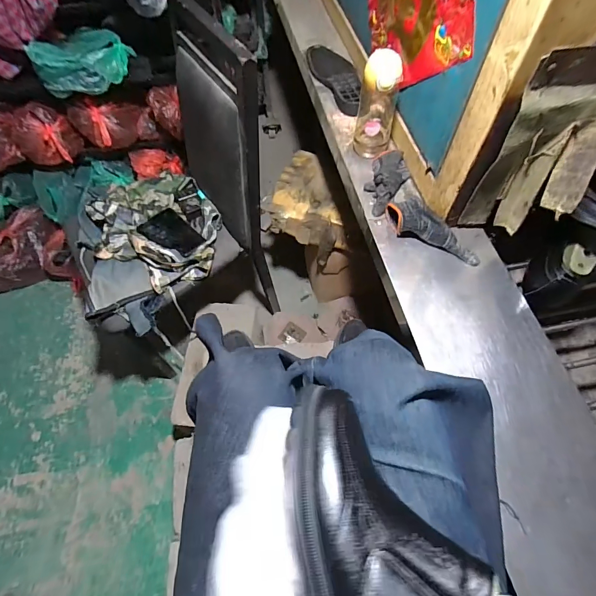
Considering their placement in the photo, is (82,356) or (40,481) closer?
(40,481)

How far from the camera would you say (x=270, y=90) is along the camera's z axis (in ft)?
5.86

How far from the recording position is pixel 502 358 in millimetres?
563

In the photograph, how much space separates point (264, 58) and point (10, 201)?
1.18 meters

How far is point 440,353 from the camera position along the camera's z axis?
0.57 metres

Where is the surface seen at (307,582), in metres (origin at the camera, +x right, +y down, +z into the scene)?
(0.007, 0.207, 0.262)

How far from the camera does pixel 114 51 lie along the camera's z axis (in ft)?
3.56

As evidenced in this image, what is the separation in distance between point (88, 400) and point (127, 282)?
1.935ft

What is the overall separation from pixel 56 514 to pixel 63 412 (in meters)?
0.30

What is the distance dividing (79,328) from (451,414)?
135.6 cm

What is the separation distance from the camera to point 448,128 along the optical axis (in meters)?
0.59

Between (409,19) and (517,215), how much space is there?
0.40 meters

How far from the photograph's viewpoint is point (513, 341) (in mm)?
578

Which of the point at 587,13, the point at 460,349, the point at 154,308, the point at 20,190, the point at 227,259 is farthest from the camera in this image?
the point at 20,190

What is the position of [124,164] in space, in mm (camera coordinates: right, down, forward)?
(-683, -527, 1422)

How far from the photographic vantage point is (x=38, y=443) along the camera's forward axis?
1174mm

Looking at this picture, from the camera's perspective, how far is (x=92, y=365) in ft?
4.24

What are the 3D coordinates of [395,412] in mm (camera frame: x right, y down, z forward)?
(108, 127, 402)

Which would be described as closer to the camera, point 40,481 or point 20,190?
point 40,481

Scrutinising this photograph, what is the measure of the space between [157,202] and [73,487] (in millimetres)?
898

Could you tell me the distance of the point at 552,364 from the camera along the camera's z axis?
55.2 centimetres

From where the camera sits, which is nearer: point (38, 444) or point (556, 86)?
point (556, 86)

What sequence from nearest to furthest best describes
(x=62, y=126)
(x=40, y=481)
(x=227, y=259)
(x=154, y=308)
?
1. (x=154, y=308)
2. (x=227, y=259)
3. (x=40, y=481)
4. (x=62, y=126)
